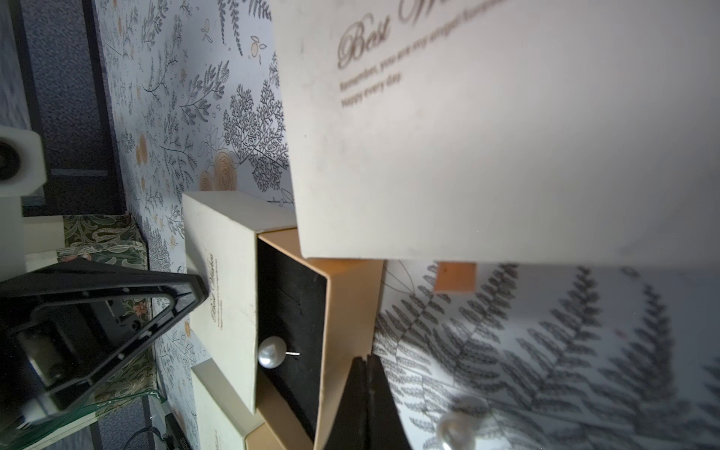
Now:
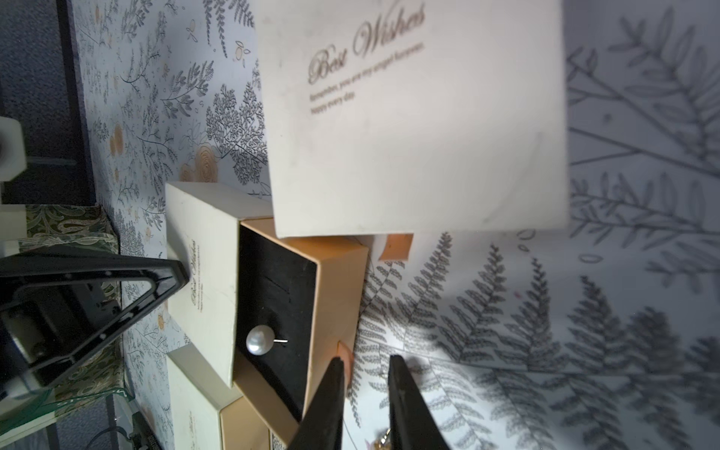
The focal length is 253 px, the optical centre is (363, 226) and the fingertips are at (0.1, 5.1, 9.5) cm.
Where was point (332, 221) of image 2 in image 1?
[374, 242]
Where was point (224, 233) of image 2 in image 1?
[241, 247]
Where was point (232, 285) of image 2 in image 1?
[252, 304]
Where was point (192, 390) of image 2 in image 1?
[217, 409]
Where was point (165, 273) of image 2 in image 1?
[183, 289]
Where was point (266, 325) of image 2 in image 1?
[277, 336]
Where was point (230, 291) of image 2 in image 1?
[250, 311]
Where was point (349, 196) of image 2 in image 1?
[395, 210]
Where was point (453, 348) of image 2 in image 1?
[522, 391]
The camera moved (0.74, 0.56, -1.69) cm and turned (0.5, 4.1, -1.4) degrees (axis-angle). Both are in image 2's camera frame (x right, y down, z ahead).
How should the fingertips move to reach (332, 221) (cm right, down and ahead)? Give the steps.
Same point in image 1: (374, 242)
Lens distortion: small
With the camera's turn undone = (374, 242) rotated by (-0.5, -4.1, 1.4) degrees = (355, 244)
Shift in x = 355 - 332 = 23 px
Pixels from centre = 355 - 363 = -8 px
Depth = (focal length · move right - pixels from centre · move ahead) / shift = (253 · 0.74 - (-8) · (-1.69)) / 23 = (187.22 - 13.52) / 23 = 173.7 / 23 = 7.6 cm
Right of the camera = (x - centre x) · depth / focal length = (332 - 363) · 7.6 / 253 = -0.9 cm
Down from the camera = (y - centre y) · depth / focal length = (221 - 226) · 7.6 / 253 = -0.2 cm
Offset = (right, down, depth) - fingertips = (-0.9, -0.2, 7.6) - (0.1, 5.1, 9.5) = (-1.0, -5.3, -1.9) cm
Between the fingers? no
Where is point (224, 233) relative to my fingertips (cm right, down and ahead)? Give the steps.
Same point in image 1: (241, 247)
Lens distortion: small, but non-square pixels can throw off triangulation
Estimated depth ≈ 12.6 cm
Right of the camera = (x - centre x) · depth / focal length = (224 - 363) · 12.6 / 253 = -6.9 cm
Down from the camera = (y - centre y) · depth / focal length = (233 - 226) · 12.6 / 253 = 0.3 cm
Offset = (right, down, depth) - fingertips = (-6.9, 0.3, 12.6) - (0.1, 5.1, 9.5) = (-7.0, -4.8, 3.1) cm
Between the fingers? no
